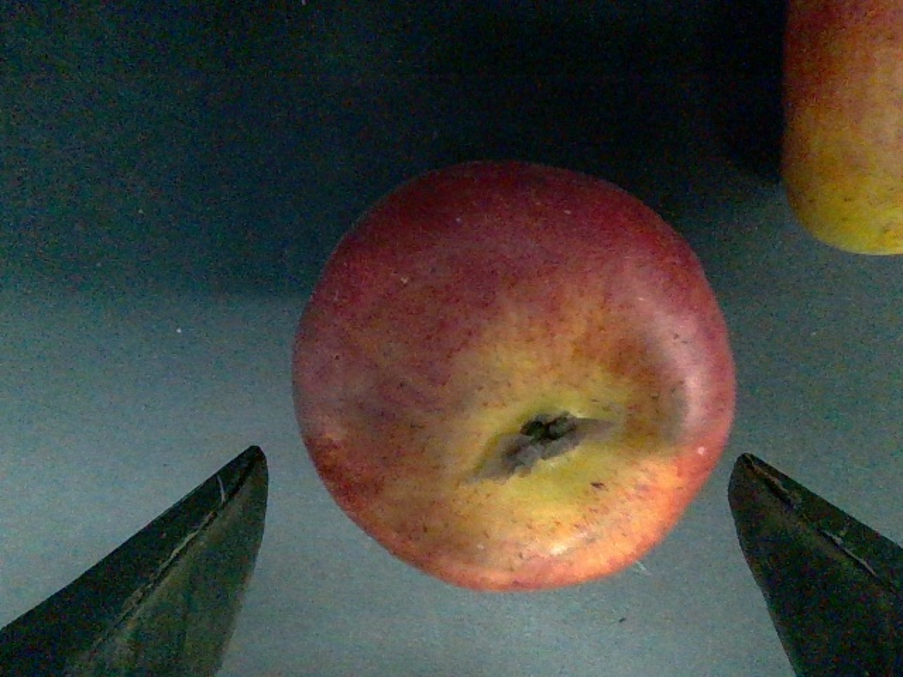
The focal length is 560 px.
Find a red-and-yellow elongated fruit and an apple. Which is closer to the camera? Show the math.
Red-and-yellow elongated fruit: pixel (844, 127), depth ≈ 10.2 cm
Apple: pixel (515, 375), depth ≈ 7.6 cm
Depths: 7.6 < 10.2
Closer to the camera: apple
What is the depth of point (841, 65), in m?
0.100
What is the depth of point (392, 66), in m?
0.132
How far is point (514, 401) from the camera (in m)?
0.077
